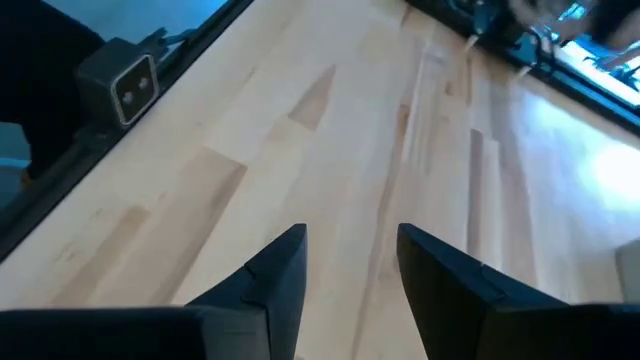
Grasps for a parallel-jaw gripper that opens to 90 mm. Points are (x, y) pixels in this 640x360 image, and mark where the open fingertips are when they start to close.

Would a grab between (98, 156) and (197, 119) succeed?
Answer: No

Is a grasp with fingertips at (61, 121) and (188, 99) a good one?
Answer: No

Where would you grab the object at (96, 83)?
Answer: [[81, 58], [152, 135]]

